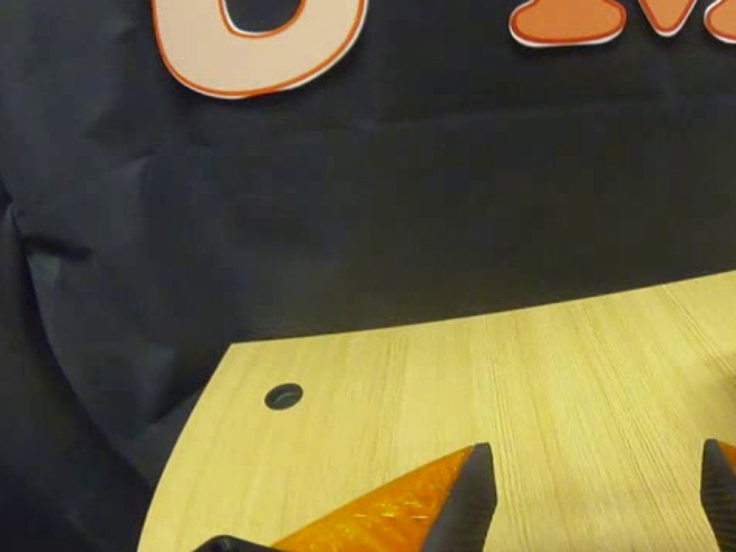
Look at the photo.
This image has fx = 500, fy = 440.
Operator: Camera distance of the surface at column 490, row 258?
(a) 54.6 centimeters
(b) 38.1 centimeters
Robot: (a) 54.6 centimeters
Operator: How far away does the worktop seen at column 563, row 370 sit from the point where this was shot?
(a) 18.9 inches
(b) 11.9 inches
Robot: (a) 18.9 inches
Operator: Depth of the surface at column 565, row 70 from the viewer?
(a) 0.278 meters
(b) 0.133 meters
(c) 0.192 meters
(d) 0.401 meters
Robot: (d) 0.401 meters
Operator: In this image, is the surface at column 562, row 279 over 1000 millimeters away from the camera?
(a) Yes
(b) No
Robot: (b) No
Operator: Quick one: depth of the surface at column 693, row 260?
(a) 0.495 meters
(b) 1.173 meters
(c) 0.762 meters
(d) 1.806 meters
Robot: (a) 0.495 meters
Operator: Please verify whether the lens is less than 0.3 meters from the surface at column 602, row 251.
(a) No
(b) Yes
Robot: (a) No
